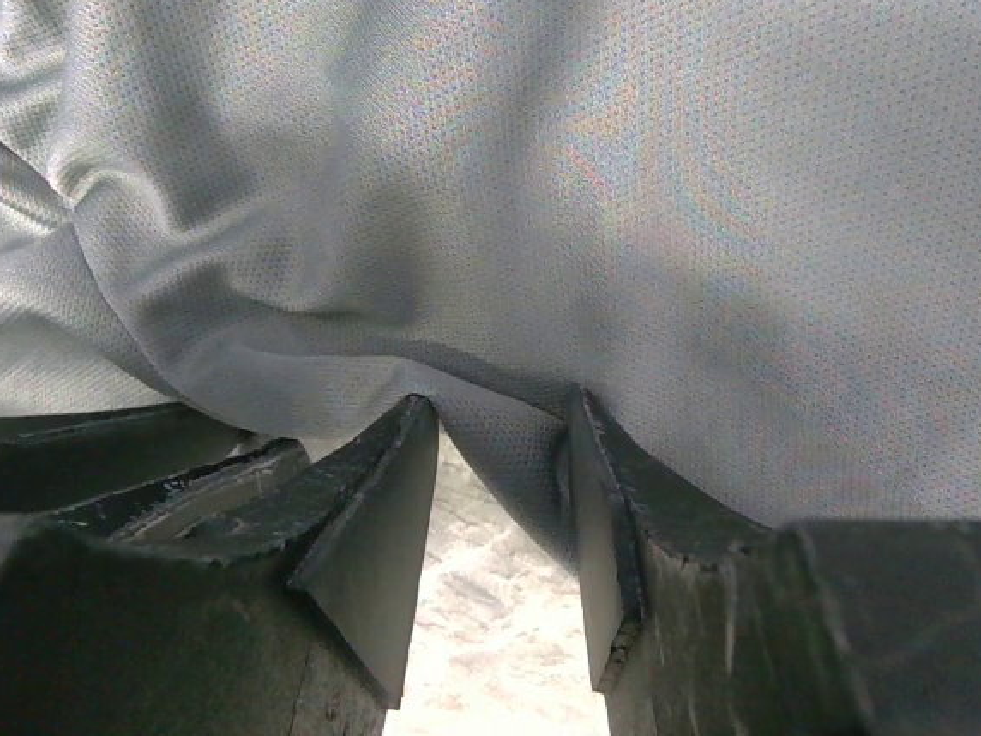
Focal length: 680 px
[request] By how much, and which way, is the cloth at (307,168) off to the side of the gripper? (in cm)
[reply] 4.1 cm to the left.
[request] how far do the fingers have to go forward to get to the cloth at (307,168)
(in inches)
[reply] 1.3 in.
